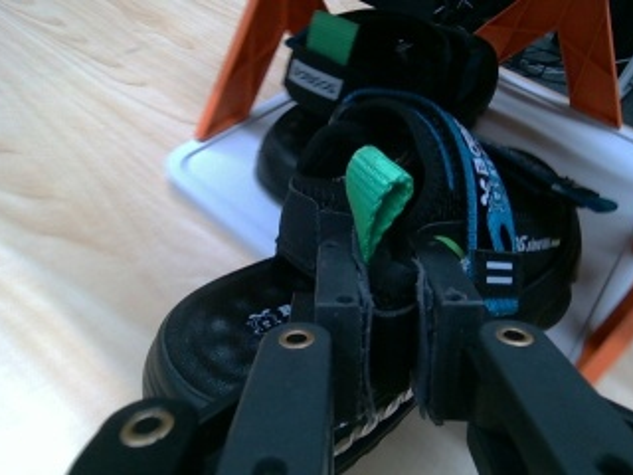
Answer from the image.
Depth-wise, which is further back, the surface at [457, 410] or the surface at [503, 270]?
the surface at [503, 270]
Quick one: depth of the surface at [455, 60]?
9 in
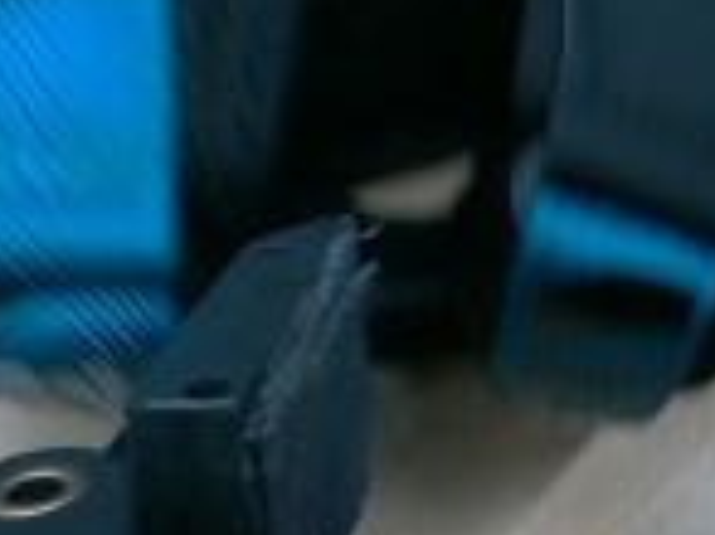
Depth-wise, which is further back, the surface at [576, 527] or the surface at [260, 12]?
the surface at [576, 527]
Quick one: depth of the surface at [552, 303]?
4 in
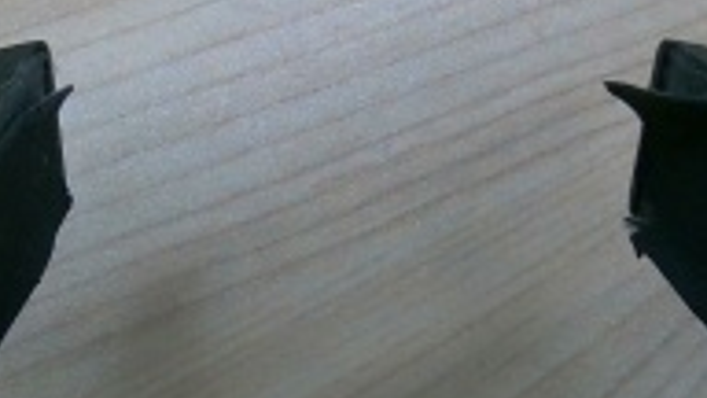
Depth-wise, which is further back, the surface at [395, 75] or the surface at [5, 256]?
the surface at [395, 75]
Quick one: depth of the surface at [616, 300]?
5 in
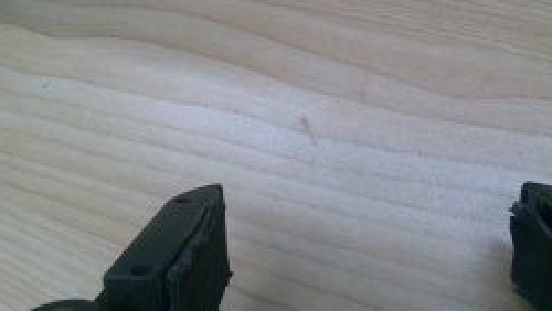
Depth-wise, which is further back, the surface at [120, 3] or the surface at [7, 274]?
the surface at [120, 3]
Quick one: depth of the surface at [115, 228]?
5 in
